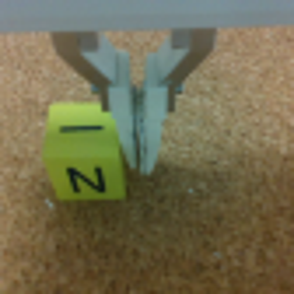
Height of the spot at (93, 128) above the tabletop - 3.8 centimetres
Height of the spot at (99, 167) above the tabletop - 2.9 centimetres
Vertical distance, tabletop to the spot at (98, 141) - 3.7 centimetres
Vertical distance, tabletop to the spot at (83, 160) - 3.4 centimetres
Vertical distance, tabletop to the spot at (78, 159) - 3.5 centimetres
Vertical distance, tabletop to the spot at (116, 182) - 1.6 centimetres
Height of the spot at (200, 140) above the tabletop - 0.0 centimetres
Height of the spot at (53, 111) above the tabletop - 3.9 centimetres
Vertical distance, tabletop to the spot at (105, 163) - 3.1 centimetres
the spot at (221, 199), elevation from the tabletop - 0.0 centimetres
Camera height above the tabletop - 16.2 centimetres
